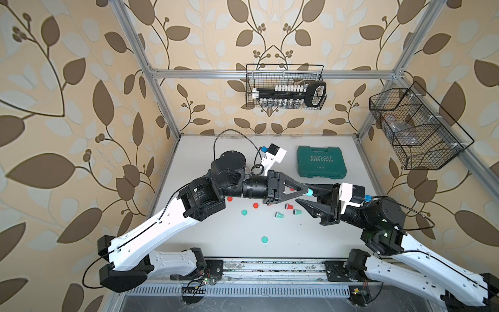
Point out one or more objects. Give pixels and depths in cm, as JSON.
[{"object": "green tool case", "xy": [329, 162], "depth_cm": 103.8}, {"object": "plastic bag in basket", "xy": [404, 132], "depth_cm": 70.7}]
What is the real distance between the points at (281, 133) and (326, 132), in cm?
28.8
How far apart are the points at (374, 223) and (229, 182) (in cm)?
35.1
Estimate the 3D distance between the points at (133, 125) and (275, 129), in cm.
76.7
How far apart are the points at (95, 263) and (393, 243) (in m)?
0.661
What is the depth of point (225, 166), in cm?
38.2
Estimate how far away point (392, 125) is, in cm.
73.9
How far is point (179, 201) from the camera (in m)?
0.416
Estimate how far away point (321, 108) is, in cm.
90.1
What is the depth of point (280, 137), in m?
1.228
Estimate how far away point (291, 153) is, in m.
1.120
